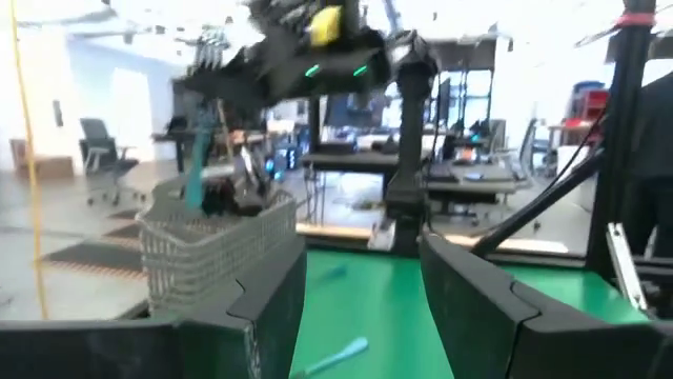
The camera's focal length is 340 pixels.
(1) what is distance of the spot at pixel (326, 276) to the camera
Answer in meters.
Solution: I'd estimate 0.635 m.
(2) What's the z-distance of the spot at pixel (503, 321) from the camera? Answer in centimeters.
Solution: Maybe 6.4 cm.
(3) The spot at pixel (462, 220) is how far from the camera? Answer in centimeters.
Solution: 355.4 cm from the camera.
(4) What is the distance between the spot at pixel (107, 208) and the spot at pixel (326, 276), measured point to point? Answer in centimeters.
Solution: It's about 439.2 cm.
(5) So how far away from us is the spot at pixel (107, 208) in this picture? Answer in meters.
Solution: Approximately 4.057 m.
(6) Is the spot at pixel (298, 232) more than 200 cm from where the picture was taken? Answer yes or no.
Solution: No.
